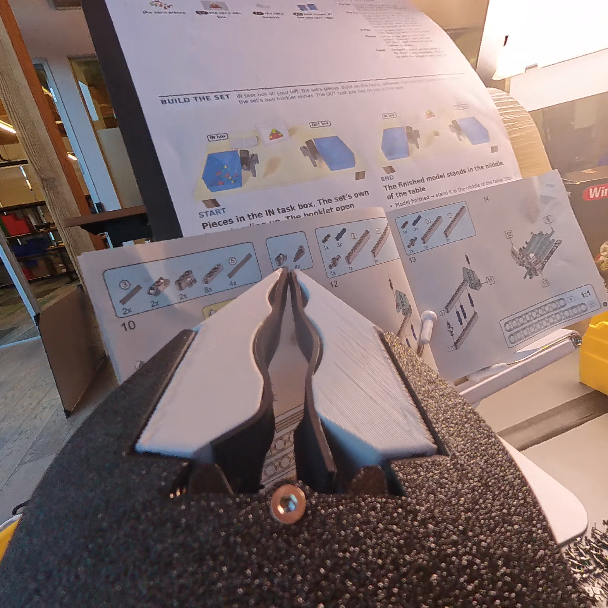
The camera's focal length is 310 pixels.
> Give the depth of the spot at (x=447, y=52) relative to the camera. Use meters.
0.285 meters.
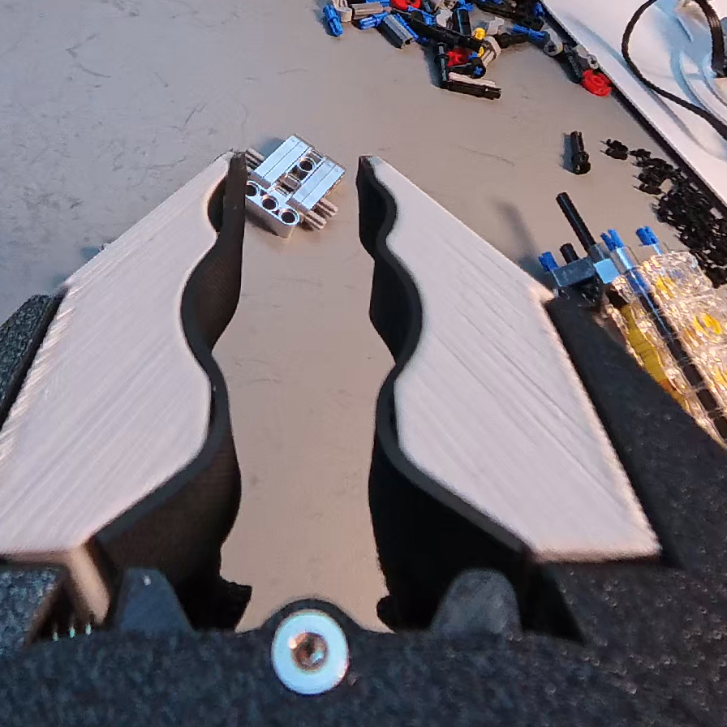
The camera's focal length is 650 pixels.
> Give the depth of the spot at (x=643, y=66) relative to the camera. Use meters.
0.335 meters.
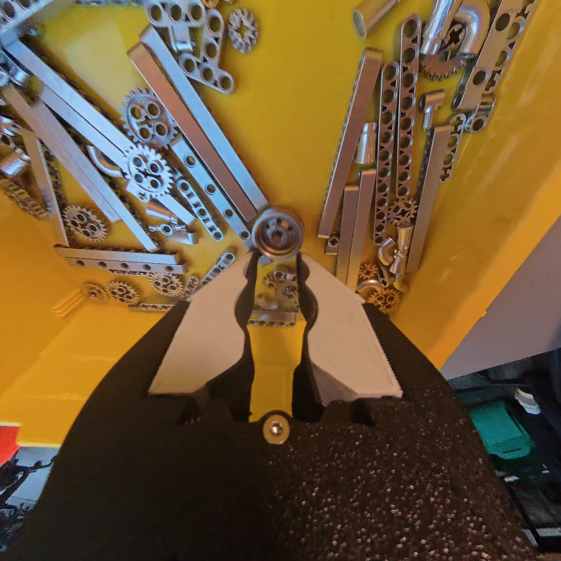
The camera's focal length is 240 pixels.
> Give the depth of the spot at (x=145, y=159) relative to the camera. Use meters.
0.119 meters.
